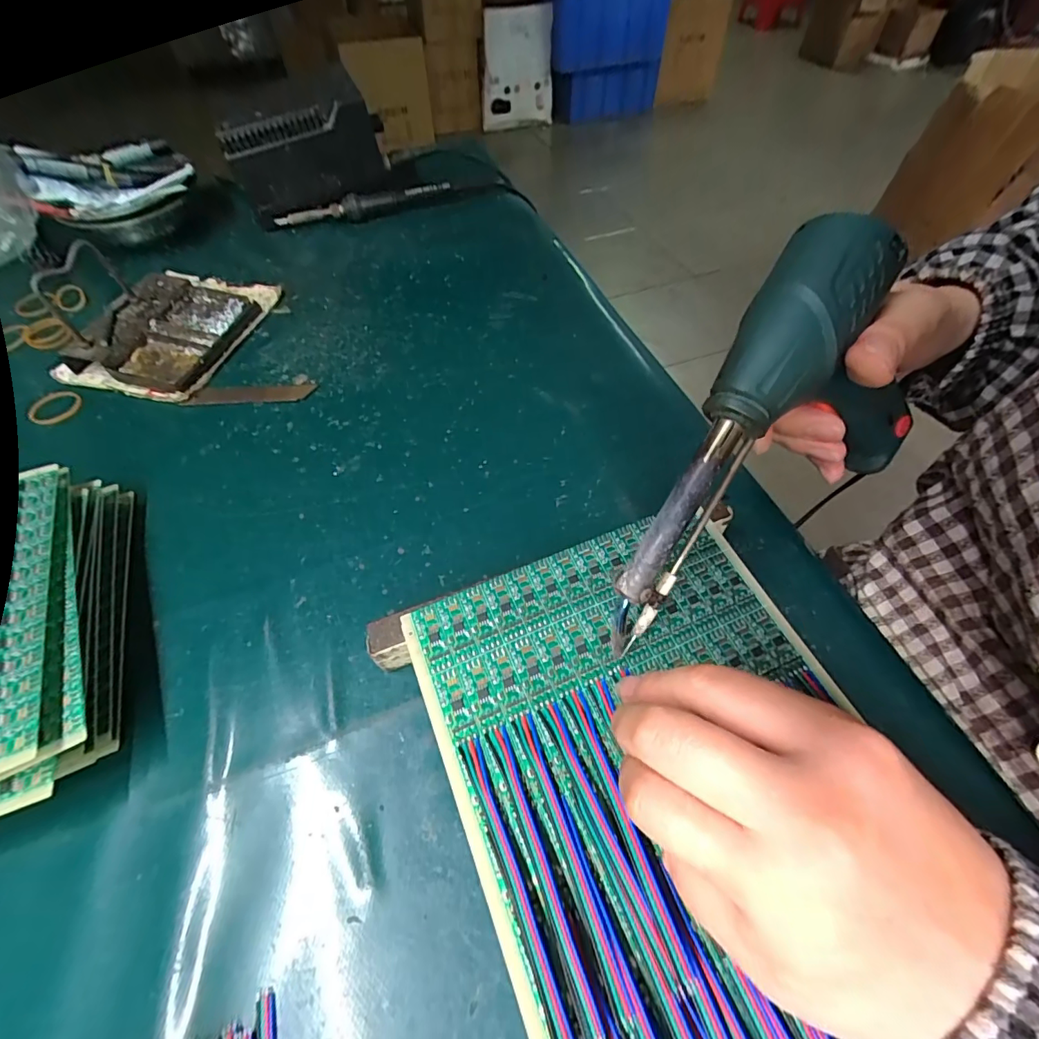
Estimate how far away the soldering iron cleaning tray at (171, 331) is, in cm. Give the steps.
Edge pixels: (29, 281), (250, 333)
Actual size across the view ≈ 18.0 cm
Size in the image = √((250 - 29)² + (333 - 281)²) = 227 px
Focal length ≈ 480 px
Distance = focal length · actual size / size in the image = 480 · 18.0 / 227 = 38.1 cm
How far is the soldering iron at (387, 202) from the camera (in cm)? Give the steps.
Edge pixels: (270, 221), (504, 186)
Actual size across the view ≈ 24.9 cm
Size in the image = √((504 - 270)² + (221 - 186)²) = 237 px
Distance = focal length · actual size / size in the image = 480 · 24.9 / 237 = 50.4 cm
